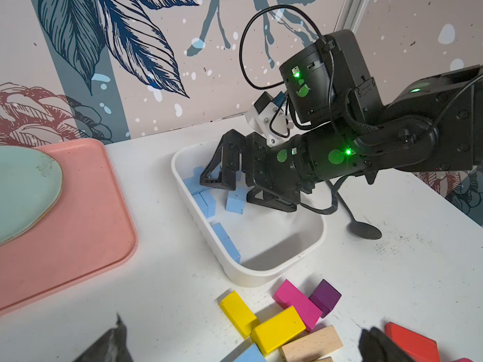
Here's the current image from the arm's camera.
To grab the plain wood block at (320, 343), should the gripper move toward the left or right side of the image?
right
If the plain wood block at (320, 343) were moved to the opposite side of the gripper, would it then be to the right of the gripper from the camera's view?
no
